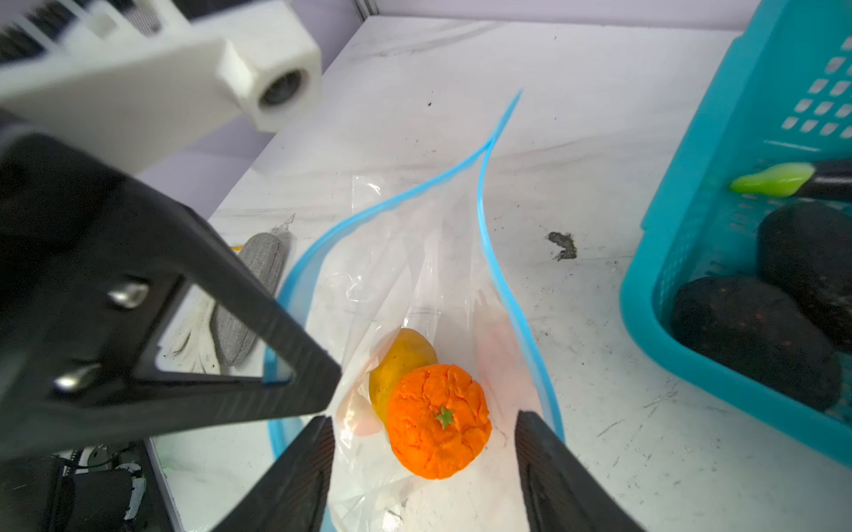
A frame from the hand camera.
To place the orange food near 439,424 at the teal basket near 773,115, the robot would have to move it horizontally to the right in the image.
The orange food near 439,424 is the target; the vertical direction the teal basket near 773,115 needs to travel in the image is down.
